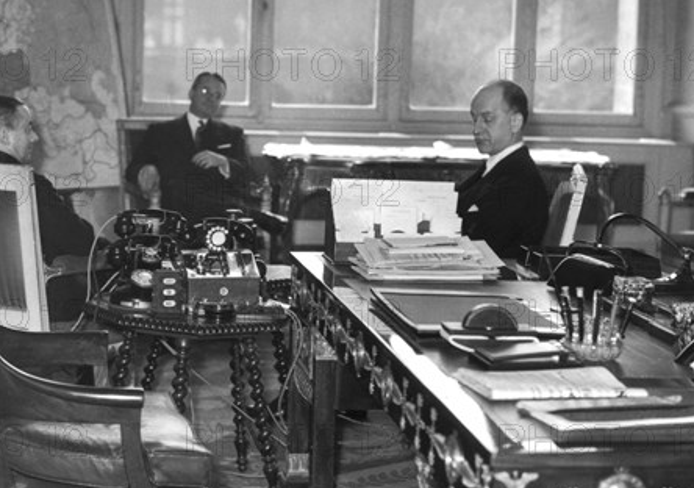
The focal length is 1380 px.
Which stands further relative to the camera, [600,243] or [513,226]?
[513,226]

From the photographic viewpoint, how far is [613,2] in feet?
31.4

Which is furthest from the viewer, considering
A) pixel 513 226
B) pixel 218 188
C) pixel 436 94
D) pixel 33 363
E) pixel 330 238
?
pixel 436 94

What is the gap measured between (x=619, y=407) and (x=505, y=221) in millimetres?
2946

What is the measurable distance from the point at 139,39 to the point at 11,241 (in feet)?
13.2

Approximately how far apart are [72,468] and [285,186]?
4798 mm

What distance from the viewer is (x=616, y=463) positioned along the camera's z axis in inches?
85.8

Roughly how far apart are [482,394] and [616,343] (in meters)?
0.46

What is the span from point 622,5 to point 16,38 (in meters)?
4.33

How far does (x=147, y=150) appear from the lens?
7.92 m

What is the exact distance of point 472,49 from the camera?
9339mm

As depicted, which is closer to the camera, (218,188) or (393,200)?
(393,200)

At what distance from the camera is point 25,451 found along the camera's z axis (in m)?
3.14

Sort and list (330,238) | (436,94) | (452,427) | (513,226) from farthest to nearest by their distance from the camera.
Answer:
(436,94), (513,226), (330,238), (452,427)

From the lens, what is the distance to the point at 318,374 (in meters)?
4.20

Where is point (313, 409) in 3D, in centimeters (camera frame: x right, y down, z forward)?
(-10, 50, 420)

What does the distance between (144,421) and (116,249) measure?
126 centimetres

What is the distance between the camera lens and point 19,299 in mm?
4973

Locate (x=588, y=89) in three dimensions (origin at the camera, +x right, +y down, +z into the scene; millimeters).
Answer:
(1673, -1066, 9585)

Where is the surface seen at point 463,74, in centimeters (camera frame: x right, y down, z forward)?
(79, -115, 935)

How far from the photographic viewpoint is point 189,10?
8.88 metres

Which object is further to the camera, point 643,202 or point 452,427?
point 643,202

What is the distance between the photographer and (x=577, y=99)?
31.4 ft
